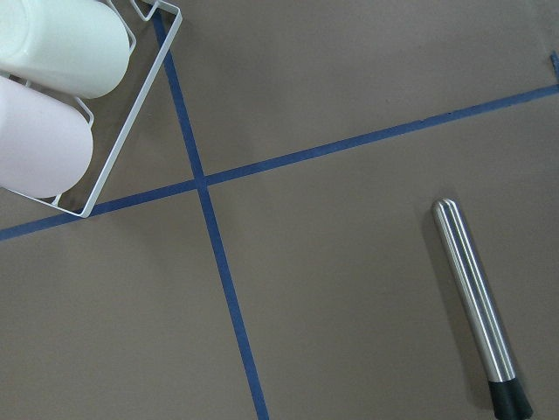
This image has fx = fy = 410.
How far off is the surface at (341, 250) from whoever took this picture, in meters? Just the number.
0.398
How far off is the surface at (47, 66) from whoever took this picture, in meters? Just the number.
0.261
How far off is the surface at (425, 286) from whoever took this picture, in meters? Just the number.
0.398
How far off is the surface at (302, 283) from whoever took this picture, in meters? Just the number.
0.391
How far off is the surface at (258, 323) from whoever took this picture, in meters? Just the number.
0.384
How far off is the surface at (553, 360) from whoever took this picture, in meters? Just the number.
0.396
